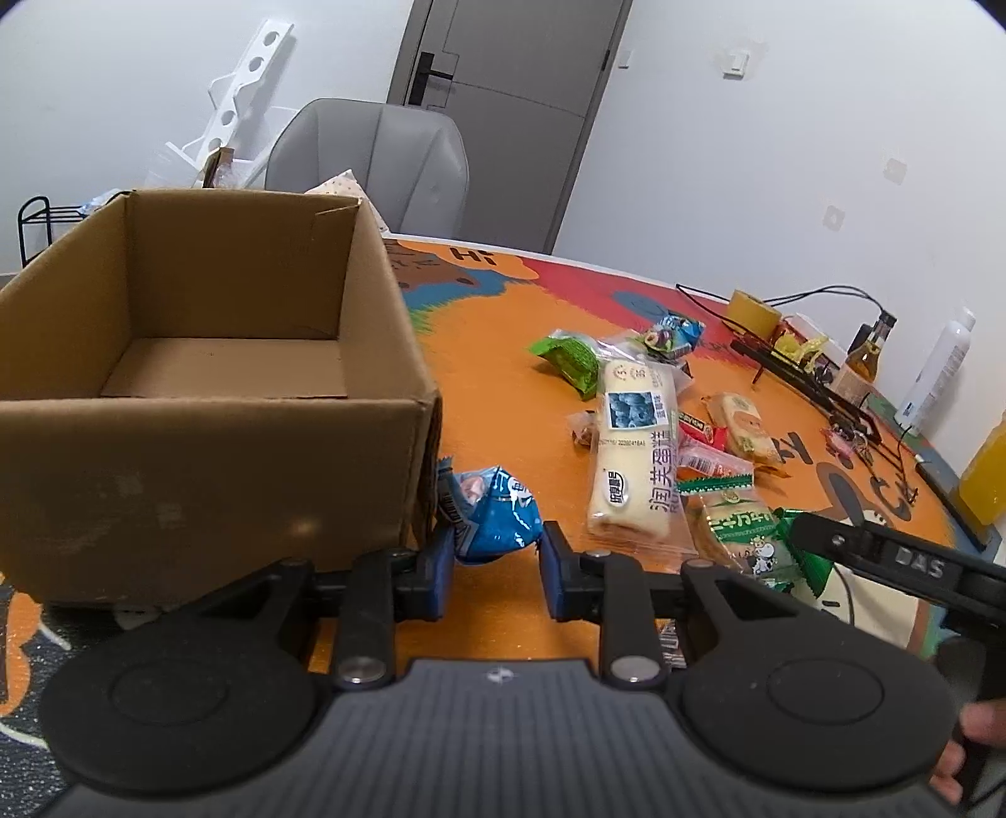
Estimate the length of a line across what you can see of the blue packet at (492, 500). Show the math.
Real size ≈ 2.8 cm
Endpoints: (446, 517), (526, 488)
Apparent size = √((526 - 446)² + (517 - 488)²) = 85 px
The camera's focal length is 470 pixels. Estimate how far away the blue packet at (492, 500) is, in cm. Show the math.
Distance from the camera = focal length × real size / apparent size = 470 × 2.8 / 85 = 15.5 cm
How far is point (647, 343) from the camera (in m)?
0.35
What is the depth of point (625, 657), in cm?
6.3
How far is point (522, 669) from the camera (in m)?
0.06
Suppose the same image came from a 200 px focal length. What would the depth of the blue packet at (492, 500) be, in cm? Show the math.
Distance from the camera = focal length × real size / apparent size = 200 × 2.8 / 85 = 6.6 cm
